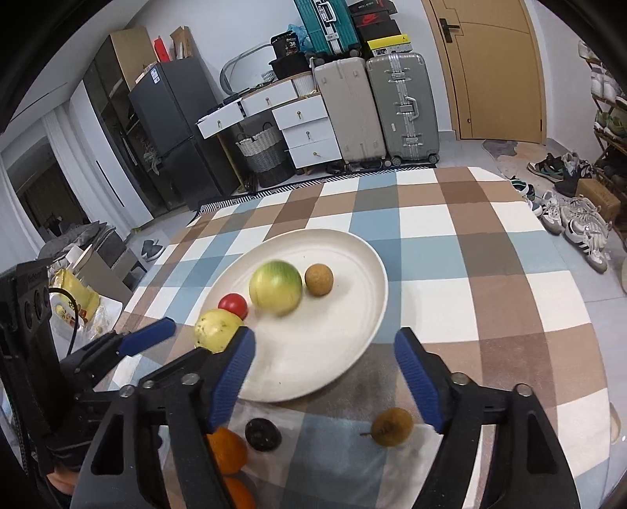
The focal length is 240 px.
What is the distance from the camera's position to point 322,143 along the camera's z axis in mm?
1431

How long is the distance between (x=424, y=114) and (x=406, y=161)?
344 mm

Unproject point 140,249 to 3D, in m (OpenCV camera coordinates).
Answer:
(-2.026, -0.243, 2.054)

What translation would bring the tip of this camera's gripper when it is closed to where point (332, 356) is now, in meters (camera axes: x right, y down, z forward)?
(0.004, 0.032, 0.056)

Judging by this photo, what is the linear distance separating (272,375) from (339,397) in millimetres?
61

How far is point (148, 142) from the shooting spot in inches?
63.35

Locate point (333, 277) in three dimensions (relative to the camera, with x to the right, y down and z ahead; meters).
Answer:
(0.008, 0.006, 0.228)

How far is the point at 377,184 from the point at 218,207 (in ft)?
5.91

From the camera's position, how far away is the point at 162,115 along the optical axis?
4.298ft

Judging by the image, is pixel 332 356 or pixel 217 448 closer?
pixel 217 448

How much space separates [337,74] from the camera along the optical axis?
1.04 meters

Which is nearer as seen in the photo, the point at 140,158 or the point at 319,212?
the point at 319,212

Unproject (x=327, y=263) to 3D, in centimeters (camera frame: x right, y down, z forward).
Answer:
(0.3, -0.9, 26.0)

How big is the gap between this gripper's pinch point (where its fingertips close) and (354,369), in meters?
0.07

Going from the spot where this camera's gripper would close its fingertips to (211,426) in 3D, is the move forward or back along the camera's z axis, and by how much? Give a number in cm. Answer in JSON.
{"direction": "back", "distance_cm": 7.2}

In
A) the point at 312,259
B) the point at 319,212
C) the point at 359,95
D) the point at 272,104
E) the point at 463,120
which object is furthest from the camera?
the point at 463,120

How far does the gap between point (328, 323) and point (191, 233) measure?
0.43 metres

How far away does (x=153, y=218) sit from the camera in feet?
7.90

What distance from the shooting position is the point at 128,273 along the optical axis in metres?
1.44

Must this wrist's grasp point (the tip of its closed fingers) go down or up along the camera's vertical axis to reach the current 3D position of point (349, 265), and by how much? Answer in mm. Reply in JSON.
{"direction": "up", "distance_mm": 42}

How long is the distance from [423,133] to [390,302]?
54.89 inches

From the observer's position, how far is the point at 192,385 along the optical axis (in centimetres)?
6.7

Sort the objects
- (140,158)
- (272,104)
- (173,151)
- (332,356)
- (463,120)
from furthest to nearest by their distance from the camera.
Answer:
(140,158)
(173,151)
(463,120)
(272,104)
(332,356)

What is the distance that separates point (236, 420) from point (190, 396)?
0.14m

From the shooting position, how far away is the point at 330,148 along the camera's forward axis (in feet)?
4.74

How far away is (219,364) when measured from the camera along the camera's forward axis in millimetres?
81

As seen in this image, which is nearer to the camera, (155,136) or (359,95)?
(359,95)
